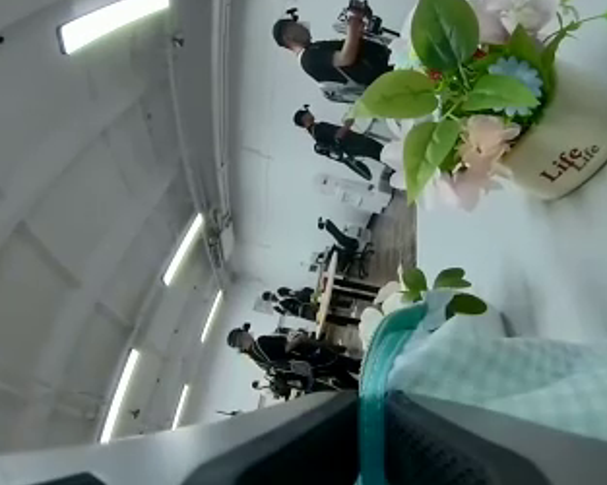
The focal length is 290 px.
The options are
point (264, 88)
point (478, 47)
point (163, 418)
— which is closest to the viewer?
point (478, 47)

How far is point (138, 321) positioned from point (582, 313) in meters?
5.005

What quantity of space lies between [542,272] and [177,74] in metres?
4.116

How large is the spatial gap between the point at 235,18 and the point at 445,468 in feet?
14.416

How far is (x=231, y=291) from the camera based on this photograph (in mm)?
5850

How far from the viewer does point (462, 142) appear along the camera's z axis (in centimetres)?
18.9

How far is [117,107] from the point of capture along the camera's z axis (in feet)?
10.228

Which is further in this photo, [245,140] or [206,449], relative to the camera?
[245,140]

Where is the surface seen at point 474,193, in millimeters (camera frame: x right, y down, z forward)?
(140, -43, 213)

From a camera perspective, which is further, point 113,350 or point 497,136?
point 113,350

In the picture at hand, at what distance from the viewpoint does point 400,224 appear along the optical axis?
11.664 ft

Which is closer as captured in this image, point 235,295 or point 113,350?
point 113,350

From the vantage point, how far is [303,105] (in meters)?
3.927

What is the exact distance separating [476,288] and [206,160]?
476.4cm

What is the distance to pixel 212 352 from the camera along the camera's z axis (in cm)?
532.8

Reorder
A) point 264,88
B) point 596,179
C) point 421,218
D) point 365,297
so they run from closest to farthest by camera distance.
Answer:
point 596,179, point 421,218, point 365,297, point 264,88

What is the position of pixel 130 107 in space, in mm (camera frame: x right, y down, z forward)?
(-2159, -1616, 3333)

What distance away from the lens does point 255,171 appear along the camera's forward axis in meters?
5.094

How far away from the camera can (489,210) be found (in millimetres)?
332

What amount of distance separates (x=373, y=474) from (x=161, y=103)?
4641mm

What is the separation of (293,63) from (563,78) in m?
4.012

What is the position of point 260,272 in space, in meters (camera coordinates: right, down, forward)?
(-0.849, 0.589, 5.866)

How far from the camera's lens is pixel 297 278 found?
5595mm
